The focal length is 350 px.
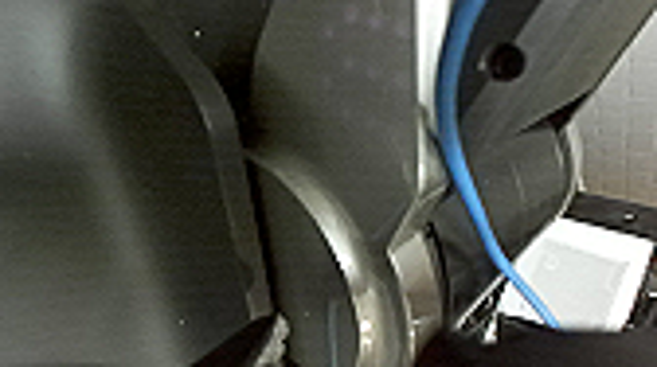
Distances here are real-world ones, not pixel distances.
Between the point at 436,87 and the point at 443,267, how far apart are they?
66mm

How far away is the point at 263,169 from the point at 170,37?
0.06 metres

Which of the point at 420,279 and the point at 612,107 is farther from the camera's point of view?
the point at 612,107

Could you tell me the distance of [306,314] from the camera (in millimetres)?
136

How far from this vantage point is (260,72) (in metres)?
0.12

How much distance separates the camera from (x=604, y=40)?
113 mm

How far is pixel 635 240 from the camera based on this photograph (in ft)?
2.27

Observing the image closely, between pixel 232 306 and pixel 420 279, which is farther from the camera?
pixel 232 306

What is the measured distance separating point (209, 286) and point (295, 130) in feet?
0.25

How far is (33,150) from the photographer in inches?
4.67

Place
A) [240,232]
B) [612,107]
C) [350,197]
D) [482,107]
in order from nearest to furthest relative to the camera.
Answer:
[482,107] < [350,197] < [240,232] < [612,107]

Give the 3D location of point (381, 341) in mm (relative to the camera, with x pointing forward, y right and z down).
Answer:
(115, 19, 49)

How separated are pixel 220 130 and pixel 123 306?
86 millimetres

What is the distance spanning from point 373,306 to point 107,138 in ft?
0.36

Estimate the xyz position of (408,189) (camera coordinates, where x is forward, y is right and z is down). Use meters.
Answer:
(0.092, 0.022, -0.001)

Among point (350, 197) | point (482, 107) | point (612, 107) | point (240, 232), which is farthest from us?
point (612, 107)

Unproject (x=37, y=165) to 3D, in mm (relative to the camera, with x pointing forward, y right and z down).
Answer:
(120, -98, -9)

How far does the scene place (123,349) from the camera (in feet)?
0.47

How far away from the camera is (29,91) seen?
11.6 cm

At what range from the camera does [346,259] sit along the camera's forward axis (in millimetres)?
109

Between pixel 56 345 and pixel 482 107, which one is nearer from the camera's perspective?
pixel 482 107

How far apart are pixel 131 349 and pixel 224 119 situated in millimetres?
106

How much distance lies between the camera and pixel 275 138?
4.86 inches
